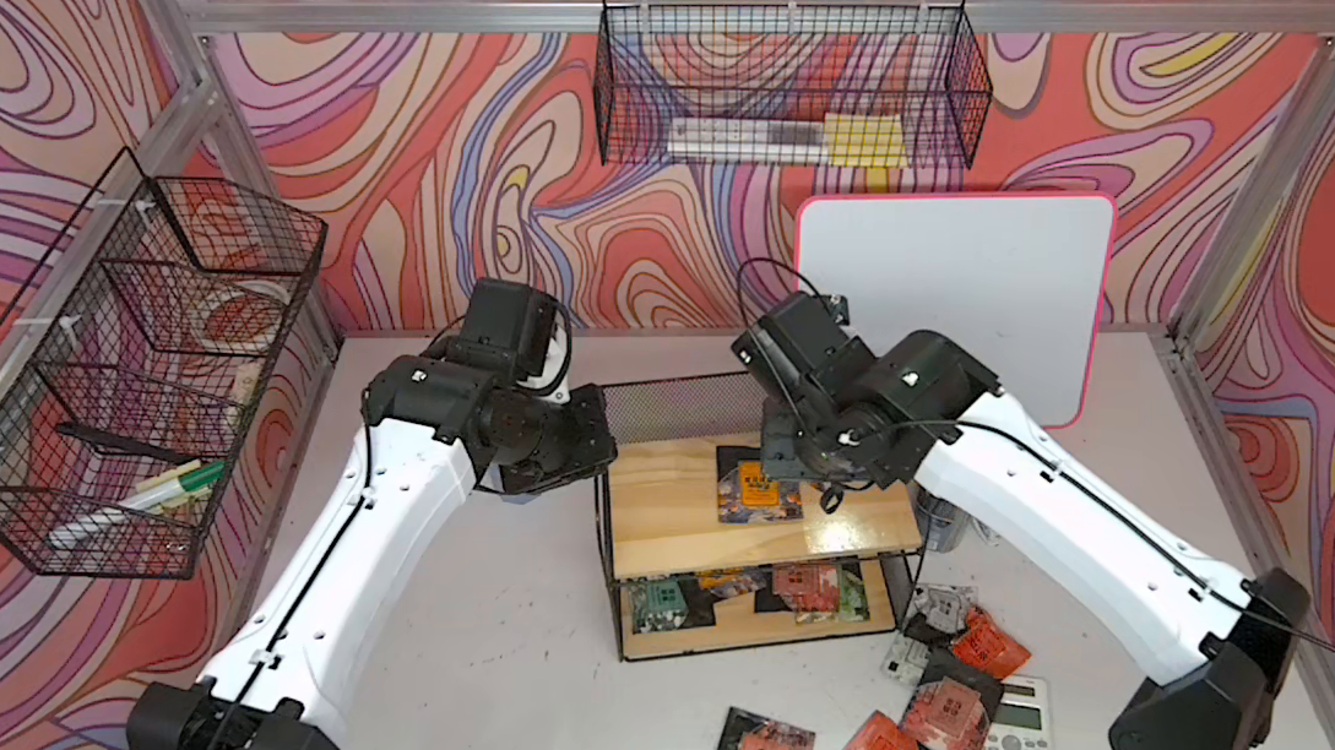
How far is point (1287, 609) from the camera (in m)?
0.477
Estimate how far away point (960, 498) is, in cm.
52.8
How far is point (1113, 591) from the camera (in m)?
0.487
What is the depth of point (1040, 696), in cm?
89.3
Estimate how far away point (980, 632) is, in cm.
91.4
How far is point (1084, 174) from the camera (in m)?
1.086
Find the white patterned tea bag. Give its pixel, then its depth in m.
(944, 607), 0.939 m
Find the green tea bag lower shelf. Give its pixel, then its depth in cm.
(655, 607), 94.5 cm
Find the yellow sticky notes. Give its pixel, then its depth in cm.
(850, 131), 92.4 cm
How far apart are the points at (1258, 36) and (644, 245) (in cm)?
72.2
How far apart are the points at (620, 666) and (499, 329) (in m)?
0.443
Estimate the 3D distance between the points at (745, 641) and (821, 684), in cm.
8.9
